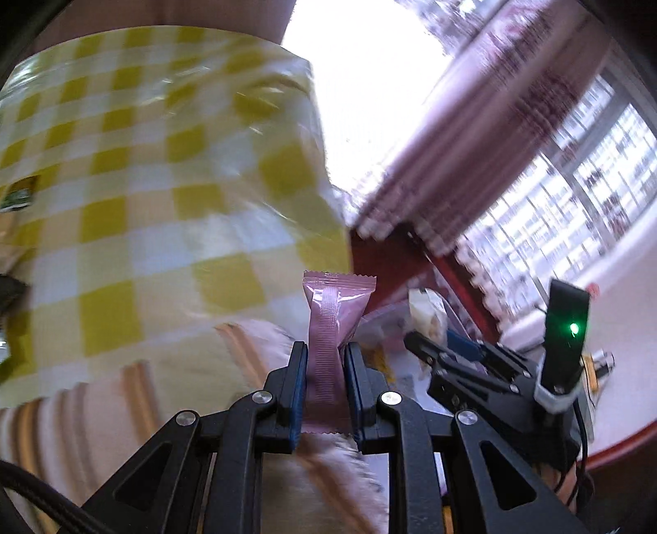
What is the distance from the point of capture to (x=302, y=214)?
10.68 inches

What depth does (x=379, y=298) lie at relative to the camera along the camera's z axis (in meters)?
1.277

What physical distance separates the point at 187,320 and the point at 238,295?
0.050 metres

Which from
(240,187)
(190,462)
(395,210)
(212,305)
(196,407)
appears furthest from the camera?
(395,210)

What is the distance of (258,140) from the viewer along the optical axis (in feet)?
0.847

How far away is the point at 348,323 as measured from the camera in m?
0.116

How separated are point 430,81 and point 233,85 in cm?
96.7

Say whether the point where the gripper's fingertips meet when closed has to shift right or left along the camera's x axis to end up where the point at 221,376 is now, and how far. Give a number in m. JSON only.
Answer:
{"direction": "left", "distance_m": 0.056}

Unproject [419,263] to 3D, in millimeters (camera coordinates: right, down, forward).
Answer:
(653, -131, 1663)

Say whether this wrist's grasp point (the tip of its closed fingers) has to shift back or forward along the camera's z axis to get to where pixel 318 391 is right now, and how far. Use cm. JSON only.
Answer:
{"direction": "back", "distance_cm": 3.3}

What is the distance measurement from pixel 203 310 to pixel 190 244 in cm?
6.9

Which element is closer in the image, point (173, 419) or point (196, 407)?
point (173, 419)

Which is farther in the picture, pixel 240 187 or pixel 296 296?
pixel 240 187

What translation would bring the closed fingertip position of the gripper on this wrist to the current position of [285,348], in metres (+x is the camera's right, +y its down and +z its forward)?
(-0.026, 0.009, 0.032)

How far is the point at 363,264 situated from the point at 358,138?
0.650 meters

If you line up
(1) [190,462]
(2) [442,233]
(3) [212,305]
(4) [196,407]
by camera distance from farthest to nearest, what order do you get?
1. (2) [442,233]
2. (3) [212,305]
3. (4) [196,407]
4. (1) [190,462]

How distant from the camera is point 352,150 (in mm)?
1028

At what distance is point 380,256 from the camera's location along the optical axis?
1.464 metres

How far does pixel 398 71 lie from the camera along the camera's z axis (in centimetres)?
72.7

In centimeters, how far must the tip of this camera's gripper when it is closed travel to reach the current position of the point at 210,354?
6.5

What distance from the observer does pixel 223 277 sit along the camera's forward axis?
213mm

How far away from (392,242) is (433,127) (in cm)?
88.5

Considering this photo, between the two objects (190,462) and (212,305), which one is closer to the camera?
(190,462)

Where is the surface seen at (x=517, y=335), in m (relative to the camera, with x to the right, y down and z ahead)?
(1.214, 0.335, 1.238)

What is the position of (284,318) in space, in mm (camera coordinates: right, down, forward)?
(-35, 32, 220)

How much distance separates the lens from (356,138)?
995 mm

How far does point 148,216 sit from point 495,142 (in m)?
1.660
